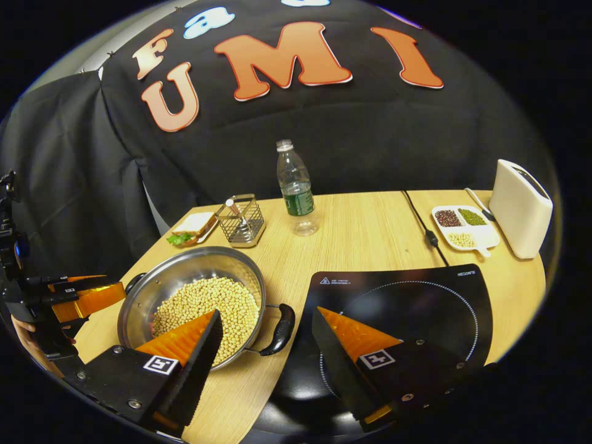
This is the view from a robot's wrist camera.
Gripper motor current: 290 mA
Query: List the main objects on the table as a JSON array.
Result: ["metal pot of soybeans", "black induction cooktop", "plastic bottle", "metal mesh holder", "divided white dish", "white boxy appliance", "small tray with green food"]
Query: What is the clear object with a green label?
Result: A plastic bottle
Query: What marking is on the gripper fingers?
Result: Black-and-white square tags
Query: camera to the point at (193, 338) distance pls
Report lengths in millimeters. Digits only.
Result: 85
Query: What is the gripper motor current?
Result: 290 mA
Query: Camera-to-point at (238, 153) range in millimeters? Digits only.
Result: 570
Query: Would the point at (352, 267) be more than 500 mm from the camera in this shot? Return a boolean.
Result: False
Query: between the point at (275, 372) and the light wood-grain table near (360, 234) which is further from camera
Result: light wood-grain table near (360, 234)
